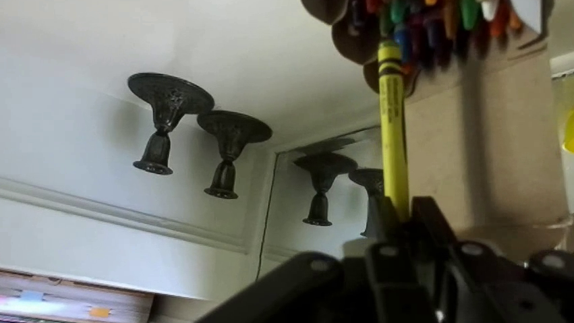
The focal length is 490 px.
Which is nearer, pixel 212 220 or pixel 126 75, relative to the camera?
pixel 126 75

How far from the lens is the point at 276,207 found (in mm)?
662

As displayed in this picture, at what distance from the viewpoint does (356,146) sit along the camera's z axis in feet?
2.06

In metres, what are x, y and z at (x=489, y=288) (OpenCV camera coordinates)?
(0.042, 0.026, 0.100)

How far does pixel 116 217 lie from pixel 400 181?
0.45 m

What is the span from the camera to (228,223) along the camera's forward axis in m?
0.63

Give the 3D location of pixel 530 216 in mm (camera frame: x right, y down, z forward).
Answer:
(78, 18, 155)

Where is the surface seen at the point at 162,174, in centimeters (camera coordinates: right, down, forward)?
(-13.3, 1.4, 54.1)

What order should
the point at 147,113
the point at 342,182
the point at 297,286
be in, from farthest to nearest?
the point at 342,182 > the point at 147,113 > the point at 297,286

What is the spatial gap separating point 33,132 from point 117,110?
89 mm

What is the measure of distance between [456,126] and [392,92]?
0.098 feet

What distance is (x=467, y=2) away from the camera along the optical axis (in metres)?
0.16

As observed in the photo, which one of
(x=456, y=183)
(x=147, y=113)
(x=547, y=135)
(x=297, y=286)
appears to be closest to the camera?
(x=297, y=286)

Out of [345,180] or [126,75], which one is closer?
[126,75]

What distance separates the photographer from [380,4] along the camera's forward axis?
182mm

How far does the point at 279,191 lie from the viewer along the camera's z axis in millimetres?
668

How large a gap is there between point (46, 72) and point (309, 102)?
0.908 ft

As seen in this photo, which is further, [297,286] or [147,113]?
[147,113]

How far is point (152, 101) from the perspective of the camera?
53.8cm

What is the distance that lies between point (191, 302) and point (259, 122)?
0.852ft

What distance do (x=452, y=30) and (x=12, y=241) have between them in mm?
461

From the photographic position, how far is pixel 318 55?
426 mm

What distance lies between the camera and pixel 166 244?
0.57m
